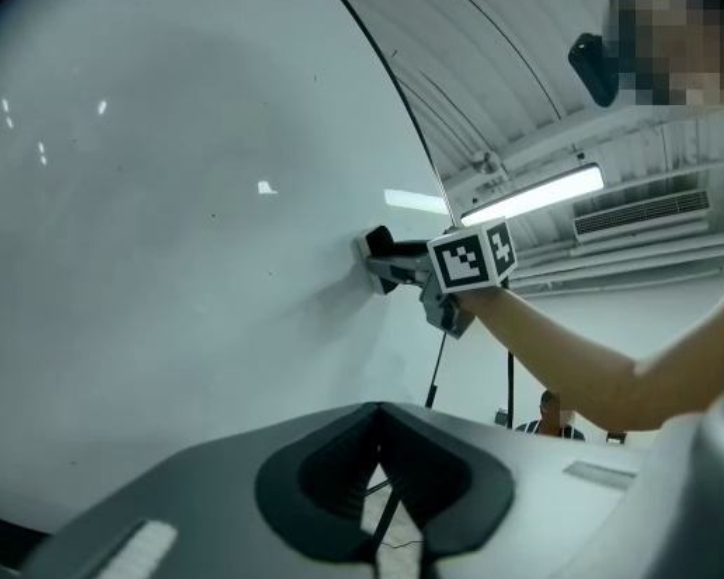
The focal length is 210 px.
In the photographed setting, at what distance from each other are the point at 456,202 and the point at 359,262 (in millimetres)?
1961

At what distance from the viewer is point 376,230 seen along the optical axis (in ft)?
1.056

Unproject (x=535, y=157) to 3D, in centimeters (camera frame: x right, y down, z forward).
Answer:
(112.9, -91.1, 103.2)

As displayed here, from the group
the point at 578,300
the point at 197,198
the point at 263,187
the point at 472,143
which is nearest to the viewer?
the point at 197,198

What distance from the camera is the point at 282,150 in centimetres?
21.3

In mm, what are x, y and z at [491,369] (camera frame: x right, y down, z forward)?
(1423, 877, 1984)

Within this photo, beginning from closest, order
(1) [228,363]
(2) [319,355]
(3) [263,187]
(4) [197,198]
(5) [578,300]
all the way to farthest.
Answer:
(4) [197,198] < (1) [228,363] < (3) [263,187] < (2) [319,355] < (5) [578,300]

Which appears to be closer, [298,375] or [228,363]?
[228,363]

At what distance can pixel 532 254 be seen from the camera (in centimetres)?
188.4

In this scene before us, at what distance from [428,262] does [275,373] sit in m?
0.223

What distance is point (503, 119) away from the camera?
1.063 m

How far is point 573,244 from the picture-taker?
1.468m

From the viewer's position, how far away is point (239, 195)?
0.603ft

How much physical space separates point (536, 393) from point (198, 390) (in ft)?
7.992

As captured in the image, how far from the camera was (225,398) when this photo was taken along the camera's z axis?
0.577 ft

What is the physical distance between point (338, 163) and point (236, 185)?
0.505 feet

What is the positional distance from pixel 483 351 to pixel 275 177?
2.618 m

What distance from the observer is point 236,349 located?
0.618 ft

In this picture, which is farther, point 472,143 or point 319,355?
point 472,143

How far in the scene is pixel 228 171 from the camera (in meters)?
0.172

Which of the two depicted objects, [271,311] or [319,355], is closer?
[271,311]

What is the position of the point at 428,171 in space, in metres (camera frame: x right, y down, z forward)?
(0.175, -0.322, 0.519)

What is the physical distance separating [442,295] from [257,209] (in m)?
0.233
